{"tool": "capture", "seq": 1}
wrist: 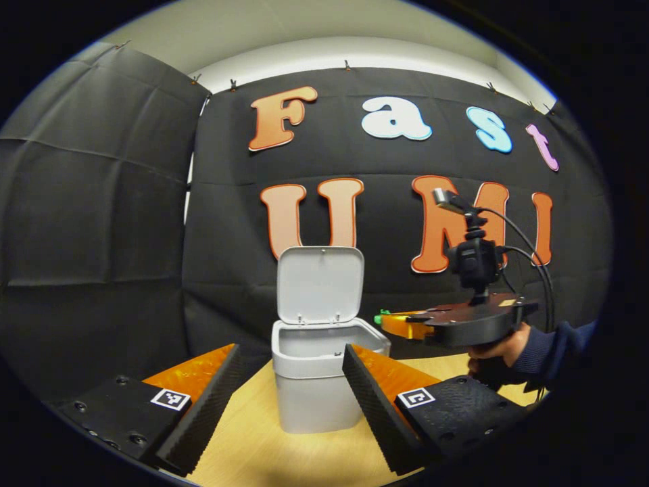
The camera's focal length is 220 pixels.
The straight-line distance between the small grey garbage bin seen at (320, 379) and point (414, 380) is 284mm.
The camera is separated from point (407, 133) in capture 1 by 623mm.
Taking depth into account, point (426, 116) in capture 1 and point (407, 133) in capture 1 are 140mm apart.
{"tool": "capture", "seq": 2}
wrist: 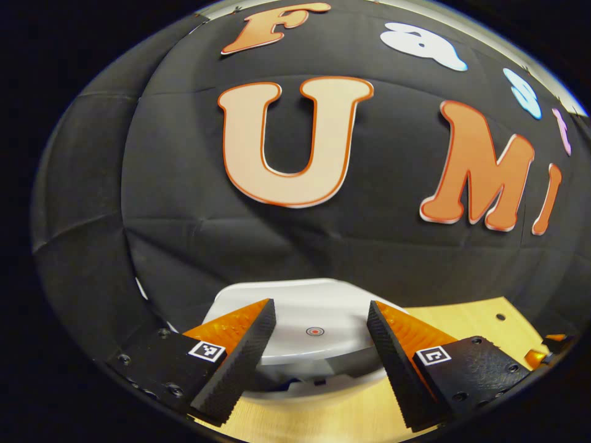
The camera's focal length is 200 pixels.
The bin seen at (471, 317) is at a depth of 380mm.
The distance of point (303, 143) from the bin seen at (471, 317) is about 783mm.
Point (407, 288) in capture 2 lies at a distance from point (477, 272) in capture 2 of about 259mm.
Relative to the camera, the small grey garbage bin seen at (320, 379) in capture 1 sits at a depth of 301mm.
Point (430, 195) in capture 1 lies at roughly 604mm from the camera.
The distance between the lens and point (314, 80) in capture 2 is 276mm.
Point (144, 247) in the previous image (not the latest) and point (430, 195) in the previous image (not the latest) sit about 907mm from each other.
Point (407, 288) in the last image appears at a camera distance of 468mm.
